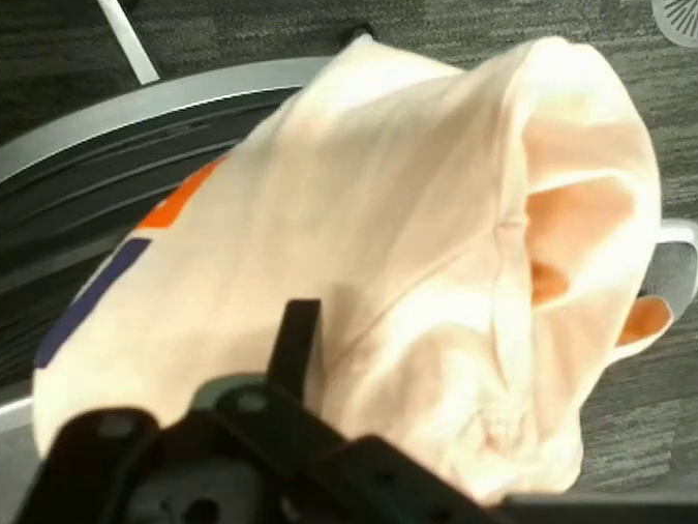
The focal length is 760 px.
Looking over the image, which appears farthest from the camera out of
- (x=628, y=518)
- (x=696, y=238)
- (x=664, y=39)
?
(x=664, y=39)

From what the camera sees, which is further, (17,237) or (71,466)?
(17,237)

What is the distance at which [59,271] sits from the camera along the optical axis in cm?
61.9

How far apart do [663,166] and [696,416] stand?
742 mm

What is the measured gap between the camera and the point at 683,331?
1.772m

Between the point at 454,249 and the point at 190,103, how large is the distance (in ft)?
2.058

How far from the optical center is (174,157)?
0.704 metres

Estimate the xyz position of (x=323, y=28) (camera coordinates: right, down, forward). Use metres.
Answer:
(-0.043, -0.390, 1.251)

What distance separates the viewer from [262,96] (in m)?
0.745

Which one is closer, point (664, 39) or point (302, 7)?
point (302, 7)

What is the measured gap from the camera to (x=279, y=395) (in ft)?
0.390

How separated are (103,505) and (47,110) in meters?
1.234

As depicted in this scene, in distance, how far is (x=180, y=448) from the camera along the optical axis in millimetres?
115

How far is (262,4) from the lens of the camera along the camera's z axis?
121.1 cm

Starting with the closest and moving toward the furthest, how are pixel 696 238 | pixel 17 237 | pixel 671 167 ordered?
1. pixel 696 238
2. pixel 17 237
3. pixel 671 167

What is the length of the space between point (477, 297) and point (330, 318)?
1.30 inches

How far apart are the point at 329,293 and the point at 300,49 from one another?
1148 millimetres

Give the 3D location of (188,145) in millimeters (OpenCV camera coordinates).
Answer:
(-150, -110, 714)

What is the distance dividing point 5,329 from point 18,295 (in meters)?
0.037

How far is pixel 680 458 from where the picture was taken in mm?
1979

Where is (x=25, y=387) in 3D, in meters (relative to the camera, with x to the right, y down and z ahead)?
(-0.091, 0.035, 0.221)

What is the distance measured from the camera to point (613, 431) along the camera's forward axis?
6.135ft

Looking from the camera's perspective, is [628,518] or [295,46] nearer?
[628,518]
